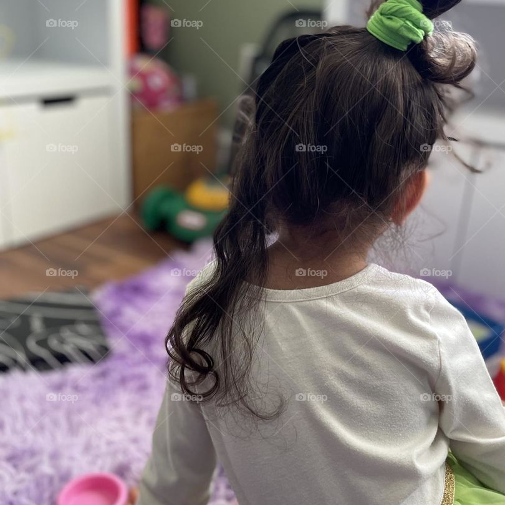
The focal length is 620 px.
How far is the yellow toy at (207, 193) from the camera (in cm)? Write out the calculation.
Opposite edges: (184, 195), (229, 195)
Actual size ≈ 12.6 cm
Size in pixels = 229 − 184 = 45 px
Depth = focal length × actual size ÷ size in pixels = 620 × 12.6 ÷ 45 = 173.6 cm
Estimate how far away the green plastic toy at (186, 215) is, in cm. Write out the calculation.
Opposite edges: (141, 201), (216, 227)
Actual size ≈ 21.7 cm
Size in pixels = √((216 − 141)² + (227 − 201)²) = 79 px
Depth = focal length × actual size ÷ size in pixels = 620 × 21.7 ÷ 79 = 170.3 cm
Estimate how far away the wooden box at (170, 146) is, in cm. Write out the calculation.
Opposite edges: (137, 105), (137, 204)
Actual size ≈ 31.5 cm
Size in pixels = 204 − 105 = 99 px
Depth = focal length × actual size ÷ size in pixels = 620 × 31.5 ÷ 99 = 197.3 cm
